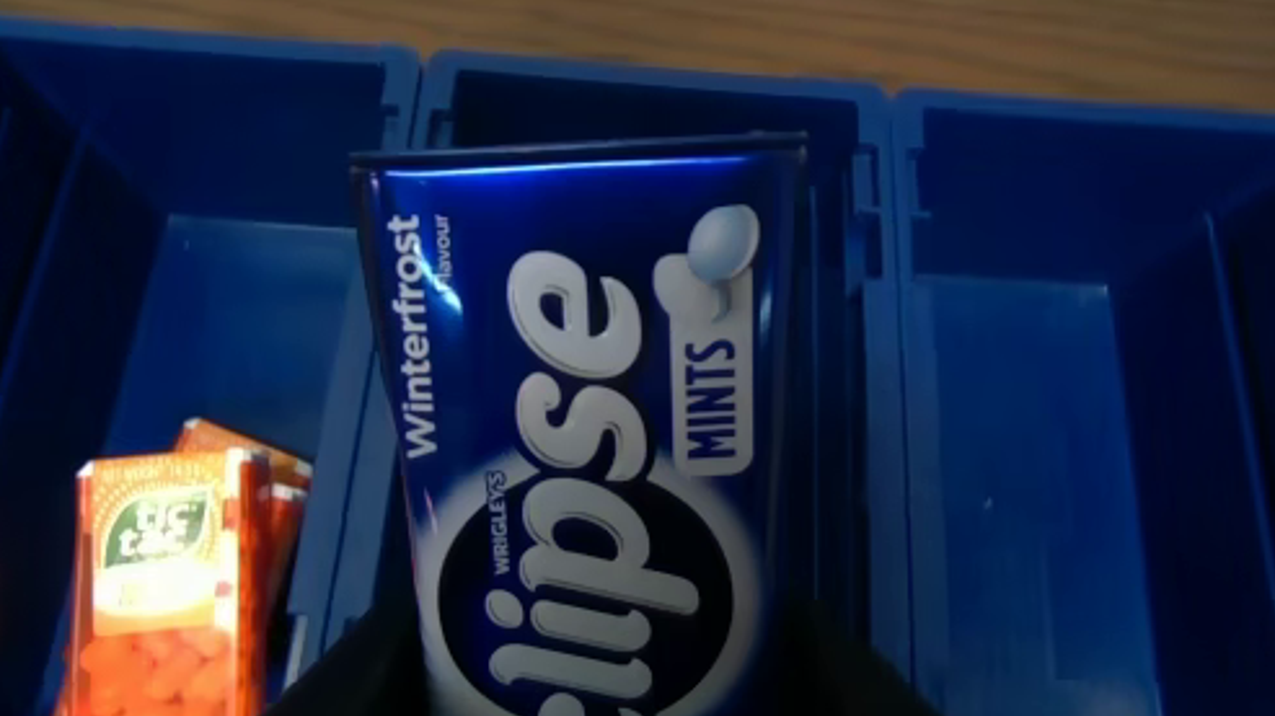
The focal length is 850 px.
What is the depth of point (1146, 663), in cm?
21.6
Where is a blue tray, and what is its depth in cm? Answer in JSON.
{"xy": [1095, 451], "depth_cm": 23.6}
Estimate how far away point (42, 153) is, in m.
0.19
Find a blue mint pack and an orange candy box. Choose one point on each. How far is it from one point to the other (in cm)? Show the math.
Blue mint pack: pixel (580, 505), depth ≈ 7.1 cm
Orange candy box: pixel (166, 608), depth ≈ 17.6 cm
Gap in the image plane ≈ 10.2 cm
Depth gap = 17.6 − 7.1 = 10.5 cm
Distance = √(gap in the image plane² + depth gap²) = √(10.2² + 10.5²) = 14.6 cm
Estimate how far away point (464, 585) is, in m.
0.07
